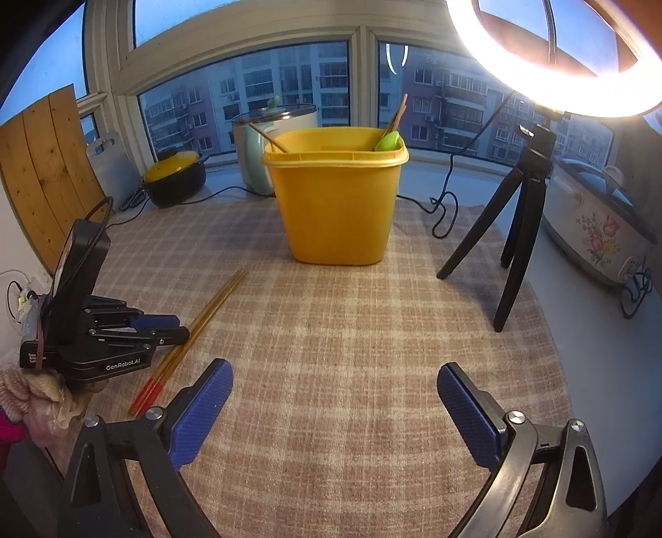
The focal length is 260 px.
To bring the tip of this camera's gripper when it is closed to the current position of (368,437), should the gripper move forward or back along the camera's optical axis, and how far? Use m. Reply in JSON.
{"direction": "forward", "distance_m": 0.045}

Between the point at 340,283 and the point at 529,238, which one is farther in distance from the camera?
the point at 340,283

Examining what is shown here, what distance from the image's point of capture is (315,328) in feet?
0.811

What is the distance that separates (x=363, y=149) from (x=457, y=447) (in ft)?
1.083

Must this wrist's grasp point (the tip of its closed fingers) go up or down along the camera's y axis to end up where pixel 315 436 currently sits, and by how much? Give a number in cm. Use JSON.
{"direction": "down", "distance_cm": 8.1}

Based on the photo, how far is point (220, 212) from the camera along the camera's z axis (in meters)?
0.415

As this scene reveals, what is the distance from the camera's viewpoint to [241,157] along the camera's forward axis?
1.352ft

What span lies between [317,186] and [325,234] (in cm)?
6.0

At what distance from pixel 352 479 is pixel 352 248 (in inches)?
8.97

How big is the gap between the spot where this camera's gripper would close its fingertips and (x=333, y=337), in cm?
11.1

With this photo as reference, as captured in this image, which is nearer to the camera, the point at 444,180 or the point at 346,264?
the point at 346,264

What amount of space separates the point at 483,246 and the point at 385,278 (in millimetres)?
170

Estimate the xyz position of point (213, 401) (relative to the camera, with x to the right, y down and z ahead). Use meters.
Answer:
(-0.047, 0.045, 0.086)

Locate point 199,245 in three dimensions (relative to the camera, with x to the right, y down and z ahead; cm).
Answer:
(-20.8, -6.6, 35.2)

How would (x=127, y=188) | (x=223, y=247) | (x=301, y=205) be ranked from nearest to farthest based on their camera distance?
(x=301, y=205) → (x=223, y=247) → (x=127, y=188)

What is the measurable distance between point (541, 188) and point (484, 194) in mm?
351

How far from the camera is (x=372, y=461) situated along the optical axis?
16.1cm

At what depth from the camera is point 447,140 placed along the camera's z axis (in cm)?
53.0

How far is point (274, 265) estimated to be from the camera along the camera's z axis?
0.311 meters

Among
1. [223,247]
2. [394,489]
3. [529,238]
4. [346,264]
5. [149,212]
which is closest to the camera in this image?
[394,489]

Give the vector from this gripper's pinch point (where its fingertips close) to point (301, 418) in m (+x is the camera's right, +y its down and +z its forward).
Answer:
(-0.027, 0.070, 0.059)

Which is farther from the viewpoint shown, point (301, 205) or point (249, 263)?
point (249, 263)

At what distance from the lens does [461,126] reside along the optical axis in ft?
1.616

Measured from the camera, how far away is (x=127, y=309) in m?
0.197

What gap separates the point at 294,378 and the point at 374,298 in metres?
0.119

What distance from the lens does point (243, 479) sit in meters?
0.150

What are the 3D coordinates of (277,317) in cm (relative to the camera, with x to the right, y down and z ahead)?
(-5.8, 3.1, 25.9)
